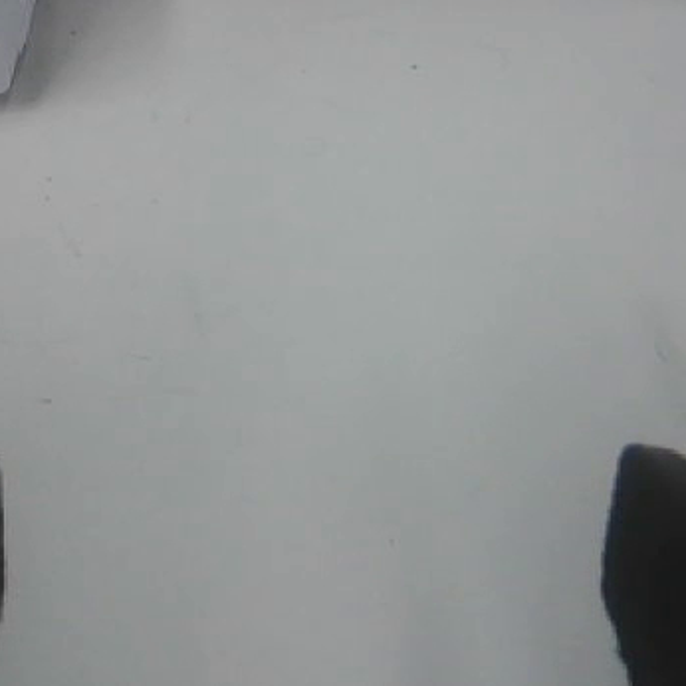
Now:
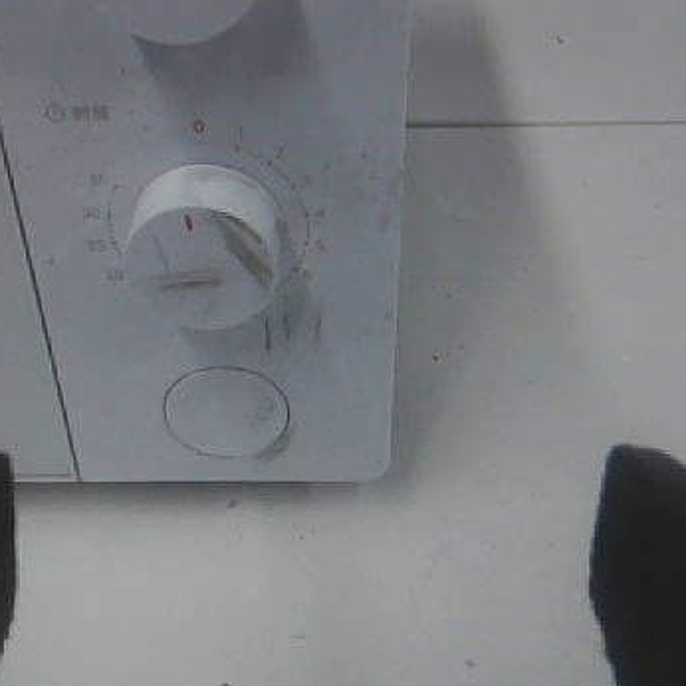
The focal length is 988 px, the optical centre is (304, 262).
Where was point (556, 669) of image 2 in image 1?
[94, 180]
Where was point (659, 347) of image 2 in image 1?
[217, 21]
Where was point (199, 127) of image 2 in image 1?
out of view
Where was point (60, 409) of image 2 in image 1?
out of view
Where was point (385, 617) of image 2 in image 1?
[8, 163]
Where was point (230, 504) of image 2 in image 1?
out of view
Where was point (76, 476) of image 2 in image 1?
out of view
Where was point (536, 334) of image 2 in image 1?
[142, 15]
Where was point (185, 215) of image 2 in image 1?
out of view
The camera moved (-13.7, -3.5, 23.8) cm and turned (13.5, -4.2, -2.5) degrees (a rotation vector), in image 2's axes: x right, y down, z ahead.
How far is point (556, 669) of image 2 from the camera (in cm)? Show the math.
Same point in image 1: (94, 180)
Lens distortion: small
Without the rotation = (94, 180) rotated by (-13.5, 4.2, 2.5) degrees = (166, 406)
Parallax in x = 166 - 556 = -390 px
Pixels from centre = 166 - 304 = -138 px
Depth = (focal length * move right - pixels from centre * move ahead) / parallax = (988 * (-13.7) - (-138) * 23.8) / (-390) = (-13535.6 - (-3284.4)) / (-390) = -10251.2 / (-390) = 26.3 cm
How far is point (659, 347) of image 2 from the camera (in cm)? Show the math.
Same point in image 1: (217, 21)
Lens distortion: small
Without the rotation = (217, 21) rotated by (-13.5, 4.2, 2.5) degrees = (297, 257)
Parallax in x = 297 - 659 = -362 px
Pixels from centre = 297 - 304 = -7 px
Depth = (focal length * move right - pixels from centre * move ahead) / parallax = (988 * (-13.7) - (-7) * 23.8) / (-362) = (-13535.6 - (-166.6)) / (-362) = -13369 / (-362) = 36.9 cm
